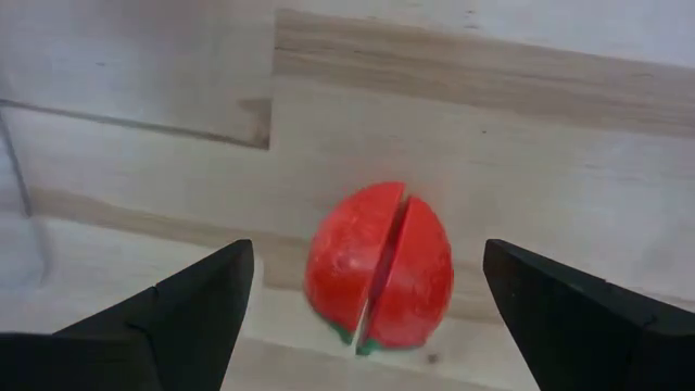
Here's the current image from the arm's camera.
what depth is the point at (371, 135) at
a. 2.4 inches
b. 1.3 inches
c. 8.1 inches
d. 4.4 inches
Answer:
d. 4.4 inches
Determine whether the point at (146, 91) or the point at (439, 265) is closer to the camera.
a. the point at (439, 265)
b. the point at (146, 91)
Answer:
a. the point at (439, 265)
For this image, determine the depth of the point at (459, 297).
a. 7.8 inches
b. 5.2 inches
Answer:
b. 5.2 inches
From the camera, how far is the point at (173, 206)?
a. 10.6 inches
b. 5.2 inches
c. 2.6 inches
Answer:
b. 5.2 inches
From where this photo was taken, how far away is the point at (585, 282)?
a. 0.6 inches
b. 0.3 inches
c. 3.0 inches
d. 1.4 inches
Answer:
c. 3.0 inches
